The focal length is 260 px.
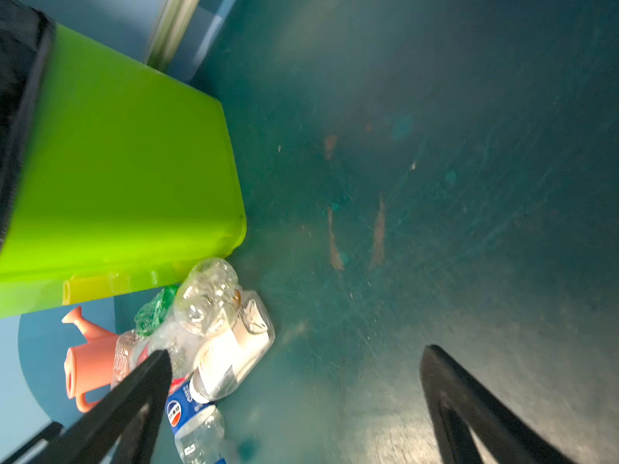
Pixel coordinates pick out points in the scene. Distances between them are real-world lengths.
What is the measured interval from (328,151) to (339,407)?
22.2 centimetres

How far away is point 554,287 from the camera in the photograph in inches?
6.26

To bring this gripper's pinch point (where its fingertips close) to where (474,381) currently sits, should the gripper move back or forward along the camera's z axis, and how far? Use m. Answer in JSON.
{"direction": "back", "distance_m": 0.018}

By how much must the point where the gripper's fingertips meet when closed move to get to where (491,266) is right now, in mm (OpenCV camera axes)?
(124, -24, 79)

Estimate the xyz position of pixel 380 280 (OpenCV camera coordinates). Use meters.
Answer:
(0.057, 0.036, 0.221)

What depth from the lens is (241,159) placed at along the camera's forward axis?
1.115 feet

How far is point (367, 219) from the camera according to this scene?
0.228 metres

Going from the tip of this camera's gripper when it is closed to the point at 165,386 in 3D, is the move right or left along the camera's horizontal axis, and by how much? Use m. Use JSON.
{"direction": "left", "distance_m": 0.045}

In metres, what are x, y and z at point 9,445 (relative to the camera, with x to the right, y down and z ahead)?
(-0.668, 0.444, 0.550)

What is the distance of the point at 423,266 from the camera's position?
201mm

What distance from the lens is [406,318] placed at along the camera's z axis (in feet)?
0.687

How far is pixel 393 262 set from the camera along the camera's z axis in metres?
0.215

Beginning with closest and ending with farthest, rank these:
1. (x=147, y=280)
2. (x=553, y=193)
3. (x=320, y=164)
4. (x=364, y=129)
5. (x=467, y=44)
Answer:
1. (x=553, y=193)
2. (x=467, y=44)
3. (x=364, y=129)
4. (x=320, y=164)
5. (x=147, y=280)

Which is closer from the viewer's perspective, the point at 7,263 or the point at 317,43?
the point at 7,263

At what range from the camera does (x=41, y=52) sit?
0.194 metres

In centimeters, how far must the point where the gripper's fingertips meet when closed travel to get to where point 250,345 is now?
18.9

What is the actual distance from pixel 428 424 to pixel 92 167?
327 millimetres

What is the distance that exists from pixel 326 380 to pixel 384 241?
13.7 centimetres

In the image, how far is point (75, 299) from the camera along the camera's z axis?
290 mm

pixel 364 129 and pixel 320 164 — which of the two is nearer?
pixel 364 129

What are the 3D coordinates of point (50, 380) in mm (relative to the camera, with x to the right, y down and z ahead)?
(-649, 347, 614)

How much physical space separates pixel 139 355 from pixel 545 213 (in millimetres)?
532

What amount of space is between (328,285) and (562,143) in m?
0.184

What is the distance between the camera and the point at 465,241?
0.184m

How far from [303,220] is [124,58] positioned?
27.0 cm

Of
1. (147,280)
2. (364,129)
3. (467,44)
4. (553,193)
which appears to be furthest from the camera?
(147,280)

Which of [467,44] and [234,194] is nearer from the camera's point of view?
[467,44]
